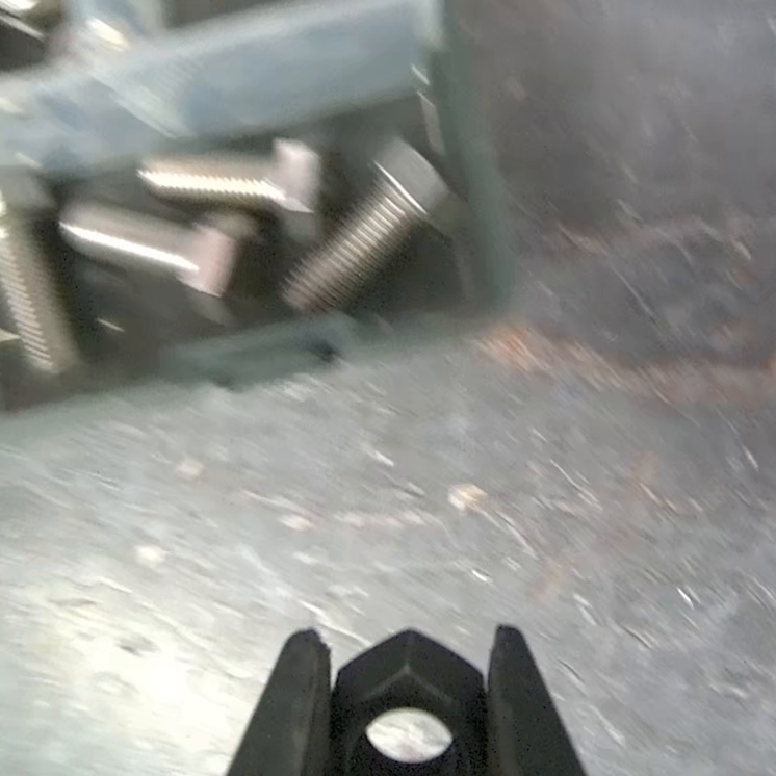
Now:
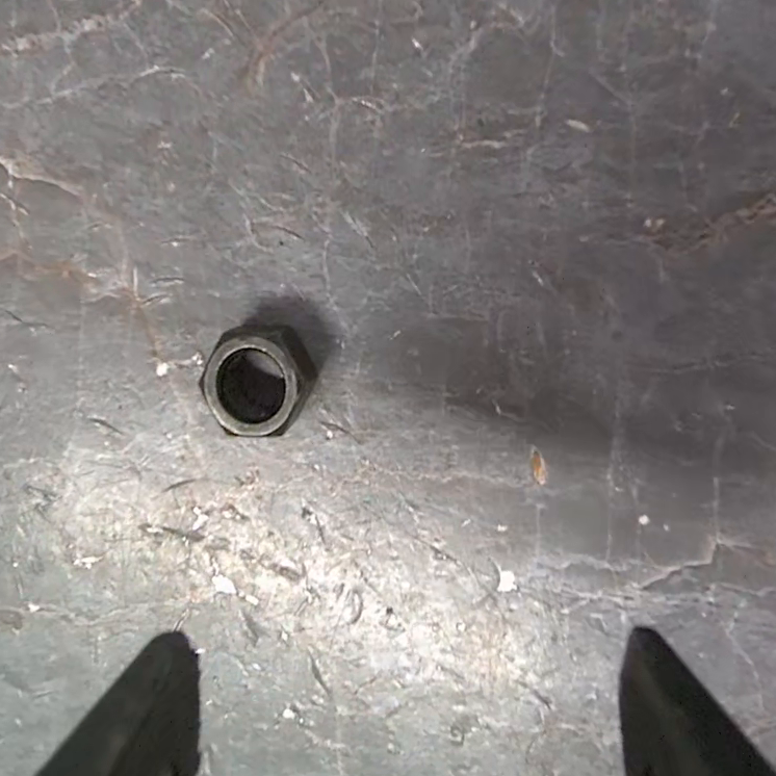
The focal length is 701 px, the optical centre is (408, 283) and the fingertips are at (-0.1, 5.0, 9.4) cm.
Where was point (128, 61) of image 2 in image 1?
[442, 555]
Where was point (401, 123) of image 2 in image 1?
[664, 658]
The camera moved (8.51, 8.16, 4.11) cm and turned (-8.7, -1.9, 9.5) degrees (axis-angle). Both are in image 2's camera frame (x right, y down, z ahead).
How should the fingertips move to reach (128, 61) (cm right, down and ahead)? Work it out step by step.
In image 1: (442, 555)
Lens distortion: small
Corrected for the turn = (442, 555) rotated by (8.7, 1.9, -9.5) degrees = (497, 429)
Disparity in x = 497 - 128 = 369 px
Pixels from centre = 497 - 408 = 89 px
Depth = (focal length * move right - pixels from centre * move ahead) / disparity = (701 * 8.51 - 89 * 4.11) / 369 = (5965.51 - 365.79) / 369 = 5599.72 / 369 = 15.2 cm
Right of the camera: about -6.1 cm
Down from the camera: about -4.5 cm
Offset = (right, down, depth) - fingertips = (-6.1, -4.5, 15.2) - (-0.1, 5.0, 9.4) = (-6.0, -9.5, 5.8) cm
Between the fingers? no
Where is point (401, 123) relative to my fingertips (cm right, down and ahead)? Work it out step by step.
In image 1: (664, 658)
Lens distortion: small, but non-square pixels can throw off triangulation
Depth by eye: about 14.7 cm
Right of the camera: about -0.2 cm
Down from the camera: about -3.1 cm
Offset = (right, down, depth) - fingertips = (-0.2, -3.1, 14.7) - (-0.1, 5.0, 9.4) = (-0.1, -8.1, 5.3) cm
Between the fingers? no
